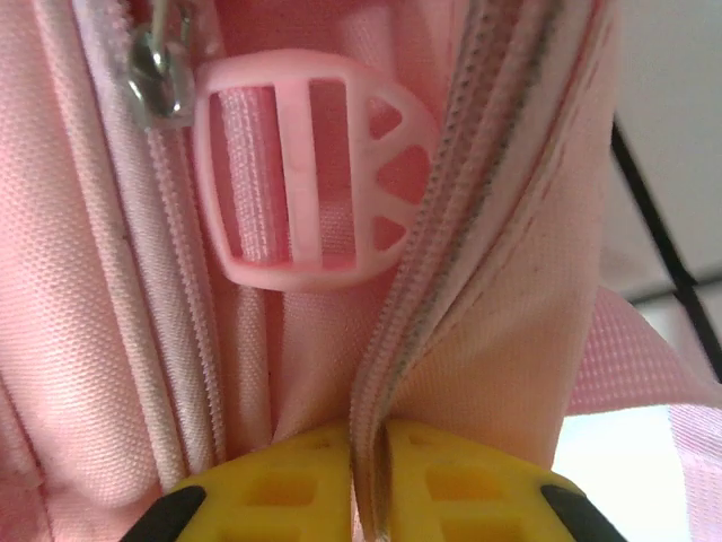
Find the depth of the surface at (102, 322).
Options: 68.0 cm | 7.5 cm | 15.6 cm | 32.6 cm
7.5 cm
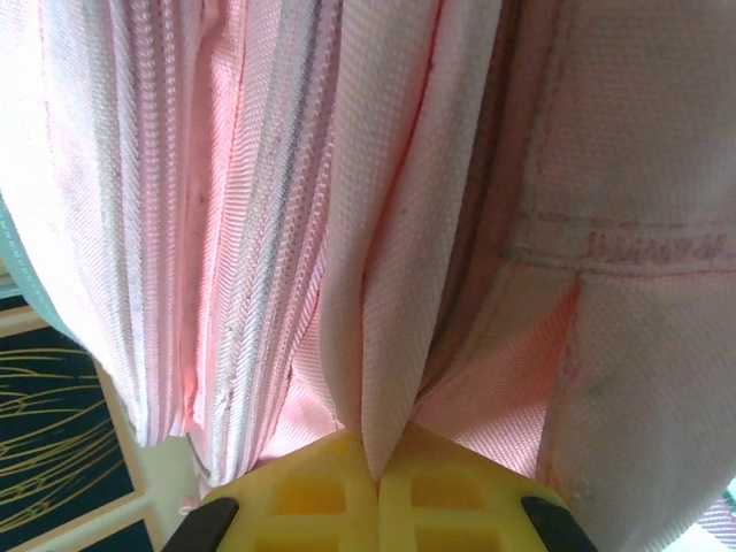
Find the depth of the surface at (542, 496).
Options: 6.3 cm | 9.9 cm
6.3 cm
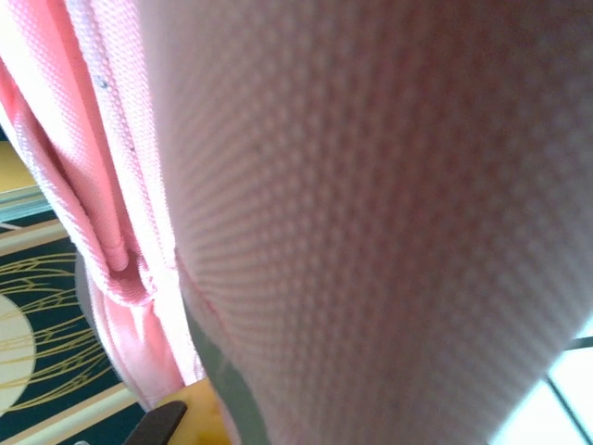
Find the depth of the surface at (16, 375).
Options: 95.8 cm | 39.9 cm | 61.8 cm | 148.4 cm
61.8 cm
